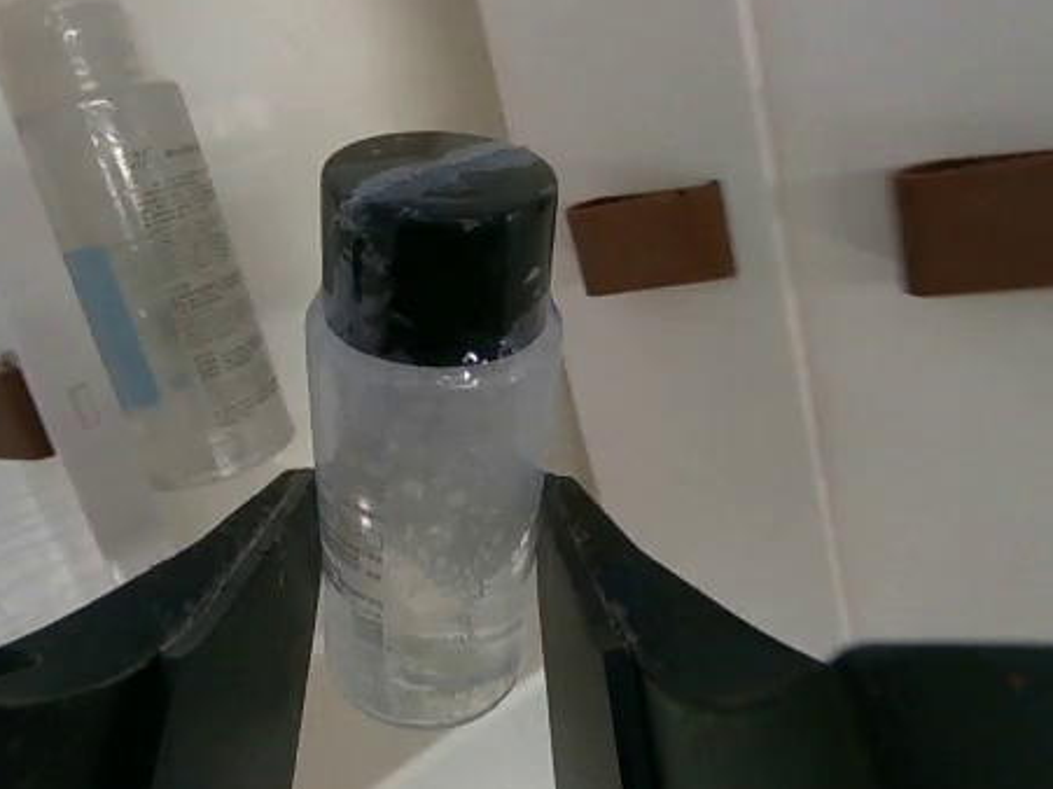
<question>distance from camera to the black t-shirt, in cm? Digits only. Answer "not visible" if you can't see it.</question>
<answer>not visible</answer>
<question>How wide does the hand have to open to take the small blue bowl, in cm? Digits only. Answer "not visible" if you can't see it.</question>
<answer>not visible</answer>
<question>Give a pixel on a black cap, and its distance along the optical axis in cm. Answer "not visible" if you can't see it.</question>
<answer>(437, 257), 10.2 centimetres</answer>
